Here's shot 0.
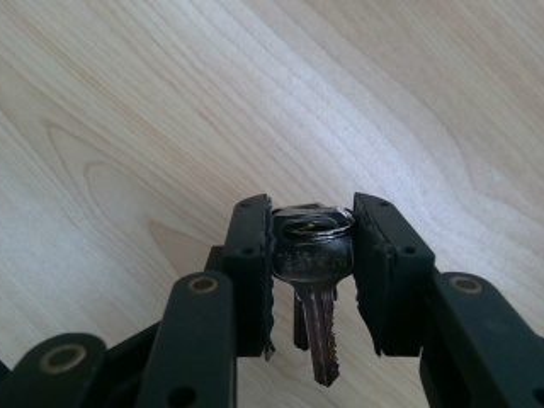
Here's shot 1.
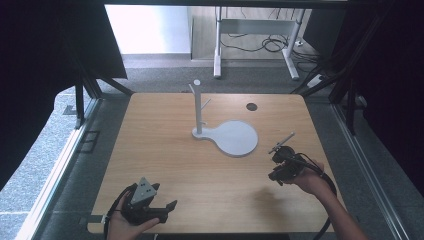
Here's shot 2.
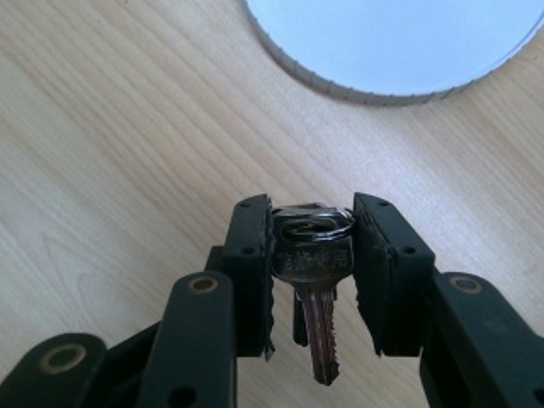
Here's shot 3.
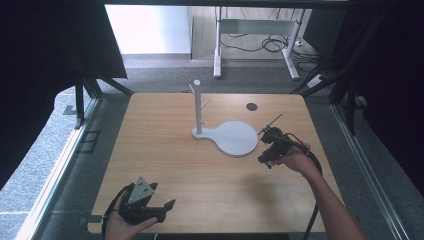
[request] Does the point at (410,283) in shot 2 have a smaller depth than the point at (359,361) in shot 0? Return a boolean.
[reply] True
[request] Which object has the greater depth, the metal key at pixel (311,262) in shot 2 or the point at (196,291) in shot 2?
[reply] metal key at pixel (311,262) in shot 2
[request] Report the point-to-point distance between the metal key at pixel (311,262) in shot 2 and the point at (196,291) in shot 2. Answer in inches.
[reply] 1.5
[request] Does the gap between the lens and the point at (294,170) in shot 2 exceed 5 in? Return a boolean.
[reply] True
